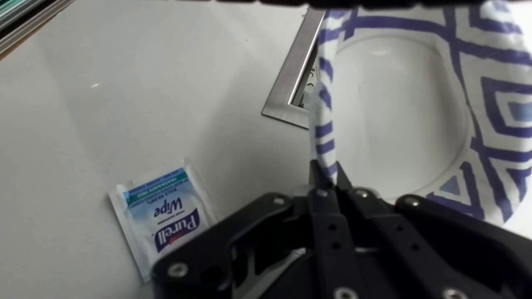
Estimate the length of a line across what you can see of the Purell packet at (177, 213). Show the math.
True size ≈ 4.9 cm
Edge pixels: (125, 236), (206, 201)
Apparent size = √((206 - 125)² + (236 - 201)²) = 88 px
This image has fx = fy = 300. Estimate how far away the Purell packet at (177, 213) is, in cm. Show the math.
Distance = focal length · true size / apparent size = 300 · 4.9 / 88 = 16.7 cm
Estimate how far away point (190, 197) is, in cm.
18.7
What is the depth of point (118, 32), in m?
0.26
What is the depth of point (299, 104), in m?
0.24
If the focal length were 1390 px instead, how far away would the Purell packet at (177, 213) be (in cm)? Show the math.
Distance = focal length · true size / apparent size = 1390 · 4.9 / 88 = 77.4 cm
